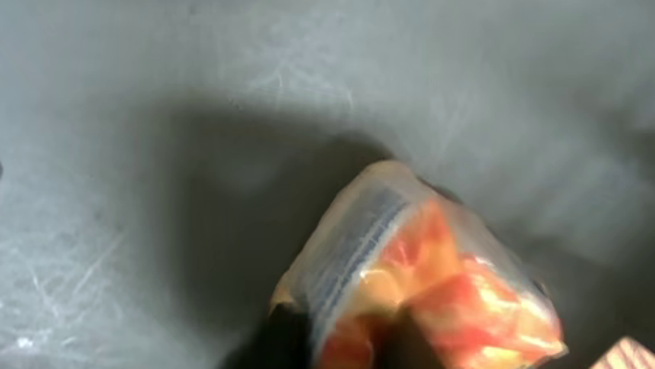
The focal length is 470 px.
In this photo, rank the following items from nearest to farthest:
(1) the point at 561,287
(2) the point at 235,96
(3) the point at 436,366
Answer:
(3) the point at 436,366 < (2) the point at 235,96 < (1) the point at 561,287

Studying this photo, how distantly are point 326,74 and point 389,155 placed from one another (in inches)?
0.87

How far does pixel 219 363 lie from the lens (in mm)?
105

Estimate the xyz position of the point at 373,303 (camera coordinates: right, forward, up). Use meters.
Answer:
(0.008, 0.082, -0.020)

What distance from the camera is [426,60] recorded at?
95mm

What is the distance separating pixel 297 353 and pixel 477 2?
0.248 ft

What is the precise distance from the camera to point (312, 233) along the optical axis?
101 mm

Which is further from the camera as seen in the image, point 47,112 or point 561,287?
point 561,287

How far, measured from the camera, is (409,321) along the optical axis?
0.084 metres

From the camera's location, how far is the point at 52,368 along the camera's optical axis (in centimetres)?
9.7

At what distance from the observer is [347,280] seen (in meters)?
0.082

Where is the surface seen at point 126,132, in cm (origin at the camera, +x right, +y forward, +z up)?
(-3.7, 8.7, 1.0)

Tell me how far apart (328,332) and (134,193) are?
45 millimetres

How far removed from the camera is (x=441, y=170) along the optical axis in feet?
0.339

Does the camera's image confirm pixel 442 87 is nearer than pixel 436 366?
No

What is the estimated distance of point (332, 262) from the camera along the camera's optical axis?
88mm

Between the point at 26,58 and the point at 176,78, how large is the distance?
0.081 feet

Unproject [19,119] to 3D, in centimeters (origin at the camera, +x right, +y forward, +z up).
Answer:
(-5.4, 8.3, 1.2)

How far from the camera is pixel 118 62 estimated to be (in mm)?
84

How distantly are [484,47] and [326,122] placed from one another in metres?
0.037

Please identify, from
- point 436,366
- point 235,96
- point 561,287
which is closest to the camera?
point 436,366

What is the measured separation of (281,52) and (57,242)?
0.183ft

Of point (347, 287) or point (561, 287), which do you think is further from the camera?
point (561, 287)
